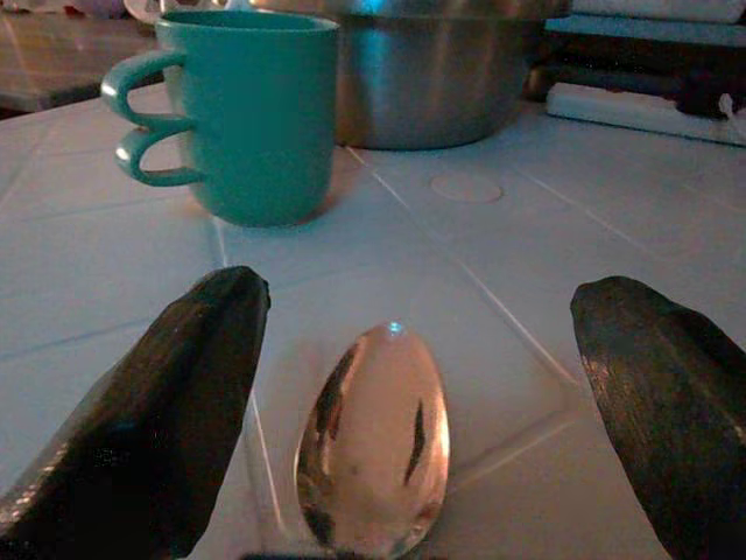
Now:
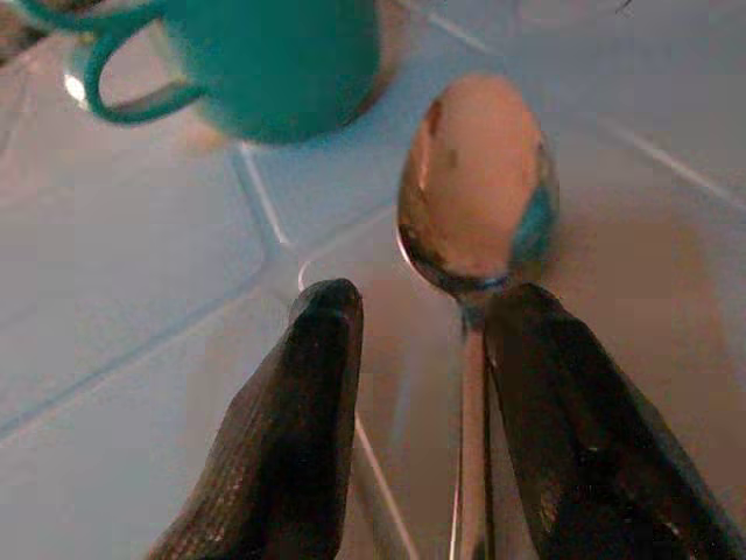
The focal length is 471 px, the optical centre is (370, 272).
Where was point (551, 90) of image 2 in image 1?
[433, 236]
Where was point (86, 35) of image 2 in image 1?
[143, 127]
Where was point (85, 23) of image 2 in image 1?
[144, 121]
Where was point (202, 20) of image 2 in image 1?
[219, 137]
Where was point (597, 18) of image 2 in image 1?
[476, 202]
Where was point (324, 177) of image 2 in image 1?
[269, 253]
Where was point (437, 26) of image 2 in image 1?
[376, 179]
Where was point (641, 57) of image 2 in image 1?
[493, 231]
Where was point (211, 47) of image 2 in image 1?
[219, 153]
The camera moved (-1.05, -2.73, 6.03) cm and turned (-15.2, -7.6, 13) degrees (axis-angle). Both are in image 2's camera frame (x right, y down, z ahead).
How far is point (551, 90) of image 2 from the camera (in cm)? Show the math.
Match in image 1: (433, 236)
Lens distortion: small
With the camera's turn undone = (433, 236) rotated by (15.2, 7.6, -13) degrees = (478, 80)
Parallax in x = 478 - 551 = -73 px
Pixels from centre = 478 - 370 = 108 px
Depth = (focal length * move right - pixels from centre * move ahead) / parallax = (471 * (-1.05) - 108 * 6.03) / (-73) = (-494.55 - 651.24) / (-73) = -1145.79 / (-73) = 15.7 cm
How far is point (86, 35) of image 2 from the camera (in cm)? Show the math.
Match in image 1: (143, 127)
Lens distortion: small
With the camera's turn undone = (143, 127) rotated by (15.2, 7.6, -13) degrees = (154, 43)
Parallax in x = 154 - 86 = 68 px
Pixels from centre = 154 - 370 = -216 px
Depth = (focal length * move right - pixels from centre * move ahead) / parallax = (471 * (-1.05) - (-216) * 6.03) / 68 = (-494.55 - (-1302.48)) / 68 = 807.93 / 68 = 11.9 cm
